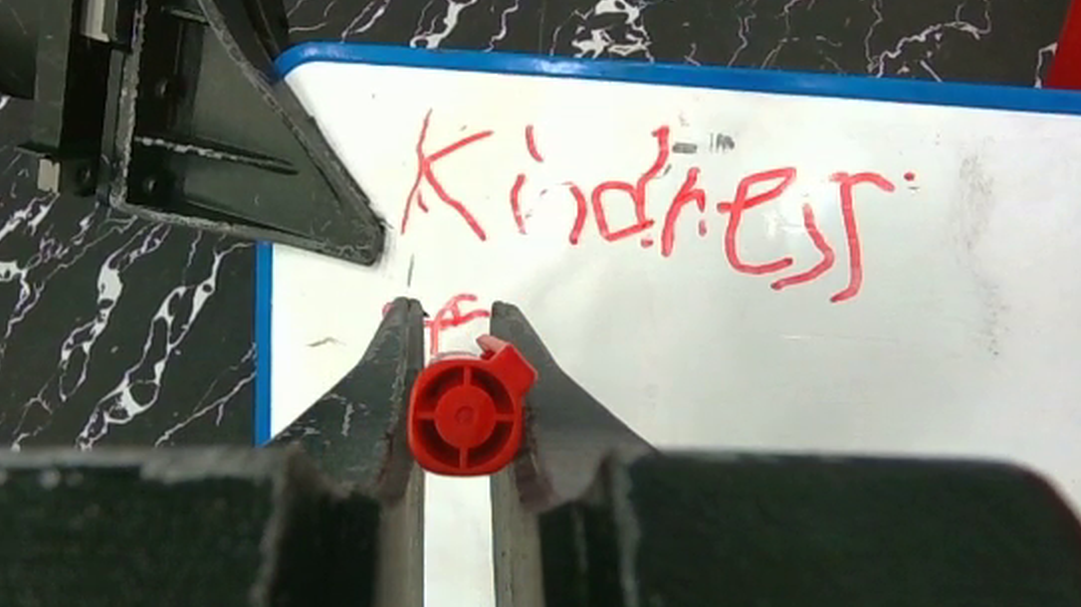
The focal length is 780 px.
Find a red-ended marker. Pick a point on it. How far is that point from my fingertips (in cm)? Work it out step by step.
Where the fingertips would meet: pixel (464, 327), depth ≈ 14.9 cm
Red-ended marker: pixel (468, 397), depth ≈ 9.1 cm
Forward = object depth − fingertip depth = 9.1 − 14.9 = -5.8 cm
Right of the fingertips ≈ 0.1 cm
Down from the fingertips ≈ 0.1 cm
Total distance = √(forward² + right² + down²) = √((-5.8)² + 0.1² + 0.1²) = 5.8 cm
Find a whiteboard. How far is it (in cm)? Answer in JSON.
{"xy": [765, 257], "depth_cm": 22.6}
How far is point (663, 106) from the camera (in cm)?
23.3
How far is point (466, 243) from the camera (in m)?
0.25
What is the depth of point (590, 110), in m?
0.24
